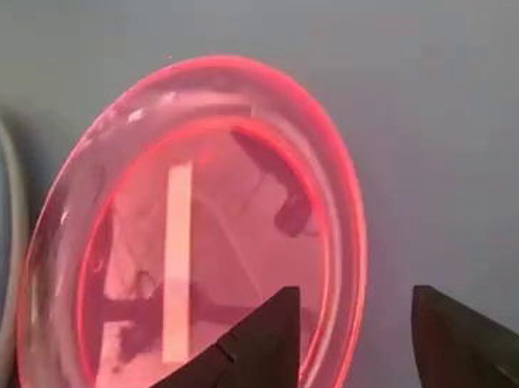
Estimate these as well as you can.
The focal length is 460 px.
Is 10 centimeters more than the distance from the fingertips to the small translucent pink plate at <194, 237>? Yes
